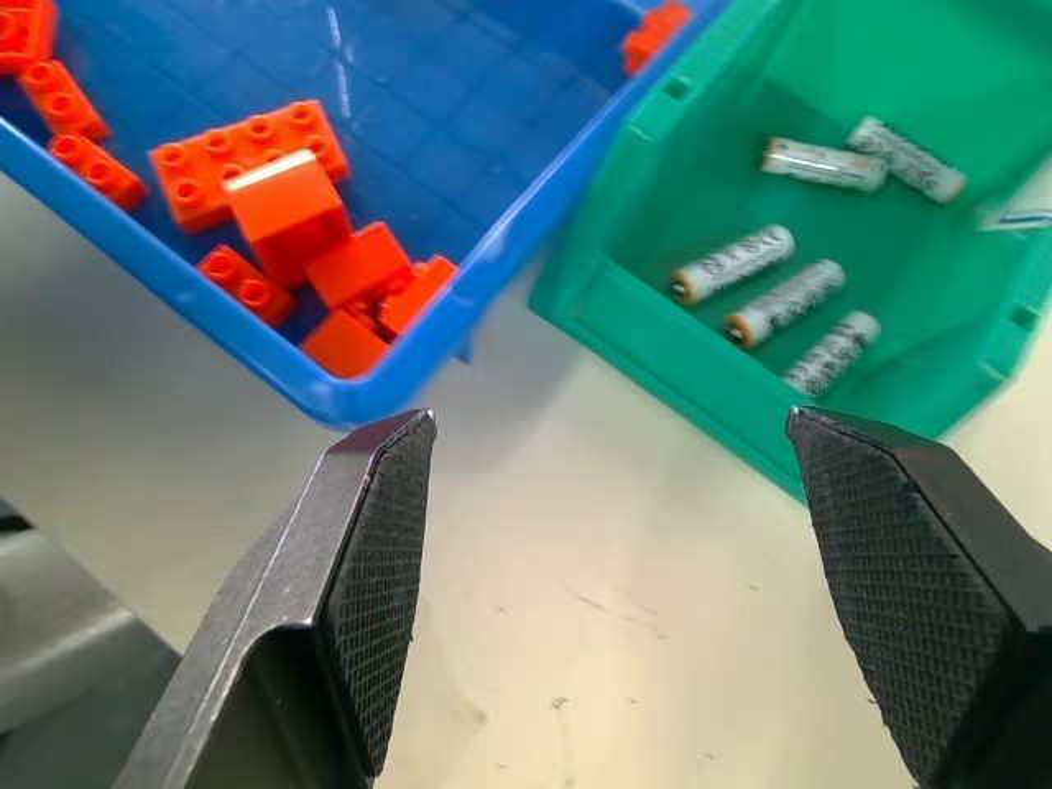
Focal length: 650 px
**Along the viewing direction, how far away is the stacked bricks @ (314,216)? Roughly is fine.**
202mm

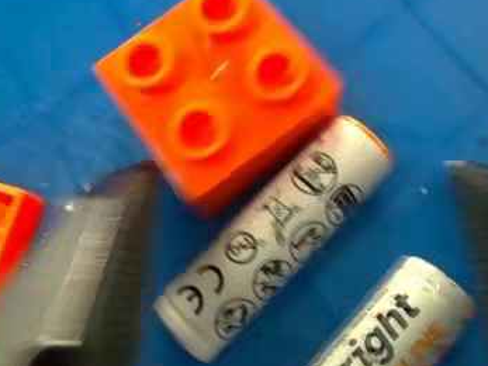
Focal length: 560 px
**Along the viewing direction, how far away is the orange studded toy bricks @ (215,86)? Roughly is fine.**
99mm

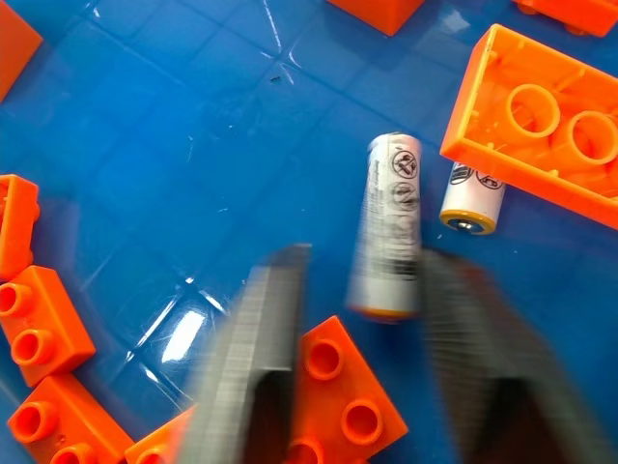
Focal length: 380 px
**Along the viewing direction, how far away is the battery @ (387,237)? Roughly is fine.**
103mm

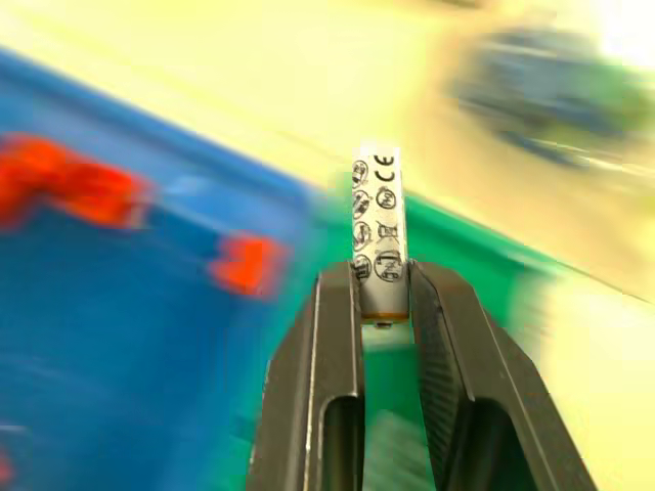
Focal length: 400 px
**Along the viewing direction, how far away is the small silver-white battery @ (378,230)? Roughly is fine.**
100mm

